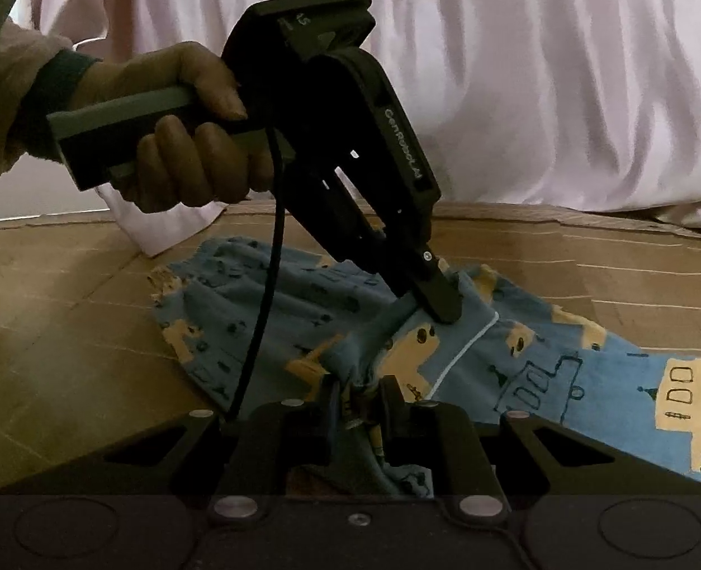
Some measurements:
Please report the distance between the lens and the surface at (48, 262). Answer in cm.
Approximately 48.6 cm.
What depth does the camera see the surface at (503, 293) at in cm?
Approximately 31.3 cm.
depth of the surface at (664, 287)
Answer in cm.
Approximately 31.8 cm.
What's the camera's distance to the surface at (135, 22) in cm?
Approximately 44.5 cm.
Would you say the surface at (117, 93) sits under 30 cm away from the camera? Yes or no?
Yes.
Distance from camera: which is greater, the surface at (114, 38) or the surface at (412, 560)?
The surface at (114, 38).
